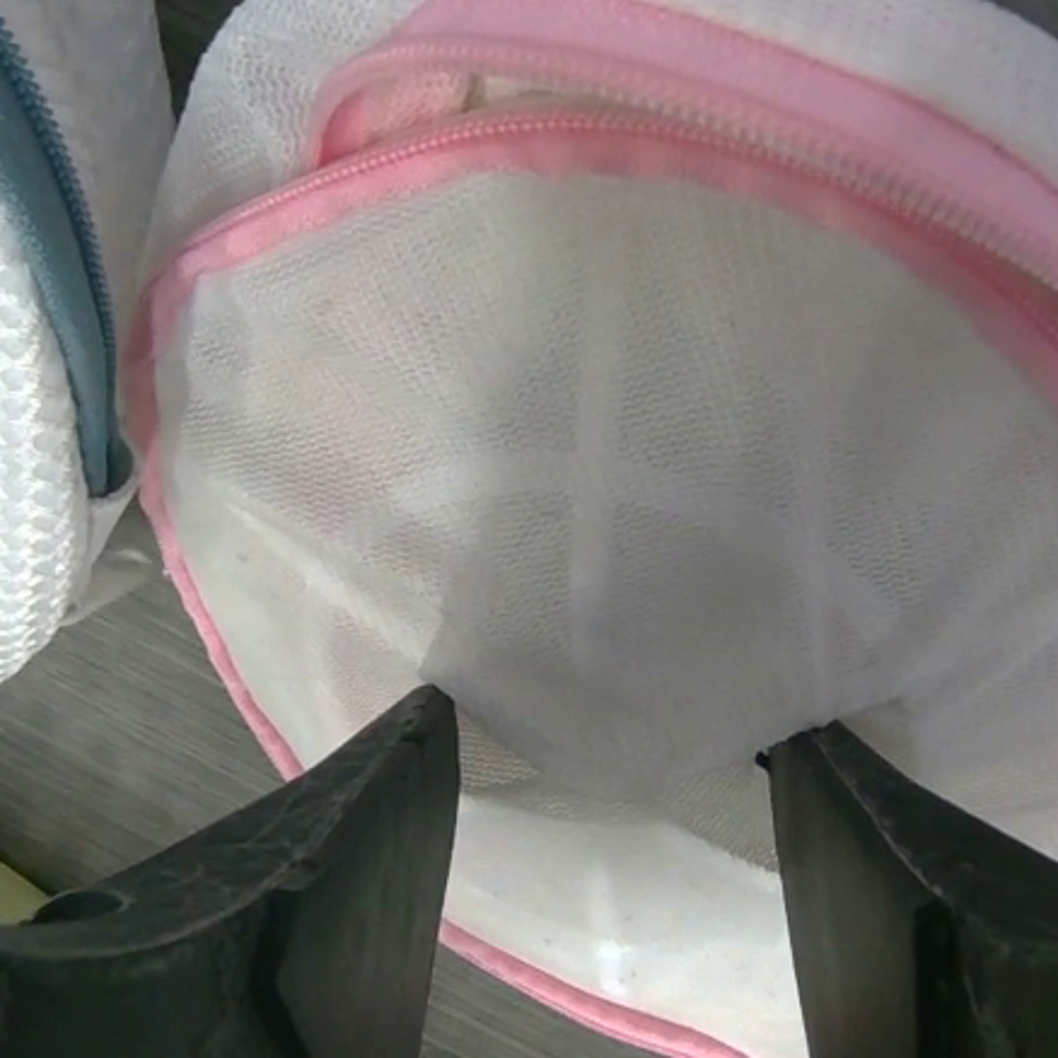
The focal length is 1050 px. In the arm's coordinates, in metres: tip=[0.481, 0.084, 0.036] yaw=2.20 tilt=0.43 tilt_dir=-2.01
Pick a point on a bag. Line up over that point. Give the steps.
Bag: at (718, 409)
Spot straight below the gripper: (611, 719)
Offset right in the image: about 0.015 m
Offset up in the image: about 0.052 m
Image right, in the arm's axes = (cos(yaw), sin(yaw)) = (cos(2.20), sin(2.20)) = (-0.589, 0.808)
Image up, in the arm's axes = (-sin(yaw), cos(yaw)) = (-0.808, -0.589)
Move = offset right * image right + offset up * image up = 0.015 * (-0.589, 0.808) + 0.052 * (-0.808, -0.589) = (-0.051, -0.019) m
New position = tip + move = (0.481, 0.084) + (-0.051, -0.019) = (0.430, 0.065) m
Length of the move = sqrt((-0.051)^2 + (-0.019)^2) = 0.054 m
Already lined up (within 0.02 m)? 0.054 >= 0.02, so no
